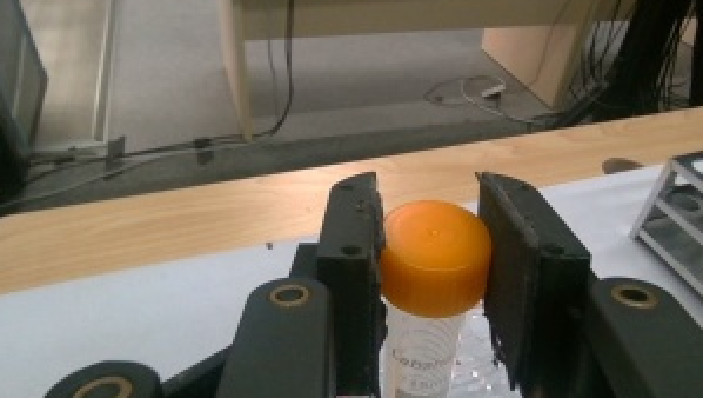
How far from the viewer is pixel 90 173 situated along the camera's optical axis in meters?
1.537

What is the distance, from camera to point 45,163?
61.70 inches

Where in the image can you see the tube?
(414, 396)

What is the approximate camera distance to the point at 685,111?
582 mm

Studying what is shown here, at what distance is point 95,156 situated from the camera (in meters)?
1.602

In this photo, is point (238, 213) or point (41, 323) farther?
point (238, 213)

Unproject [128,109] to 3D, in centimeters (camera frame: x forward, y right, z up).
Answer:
(183.9, -78.4, 31.4)

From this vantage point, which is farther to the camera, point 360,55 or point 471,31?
point 471,31

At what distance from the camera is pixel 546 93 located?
185.6cm

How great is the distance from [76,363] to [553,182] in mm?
393

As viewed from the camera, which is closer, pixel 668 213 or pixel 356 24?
pixel 668 213

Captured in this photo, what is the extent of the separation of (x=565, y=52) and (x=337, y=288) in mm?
1871

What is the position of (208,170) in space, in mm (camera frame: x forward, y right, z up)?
(1543, -424, 83)

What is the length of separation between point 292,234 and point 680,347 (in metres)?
0.344

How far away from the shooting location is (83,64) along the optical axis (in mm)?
2083

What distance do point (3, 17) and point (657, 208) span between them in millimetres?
1661

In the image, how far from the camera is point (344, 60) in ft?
7.169

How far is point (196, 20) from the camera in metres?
2.508
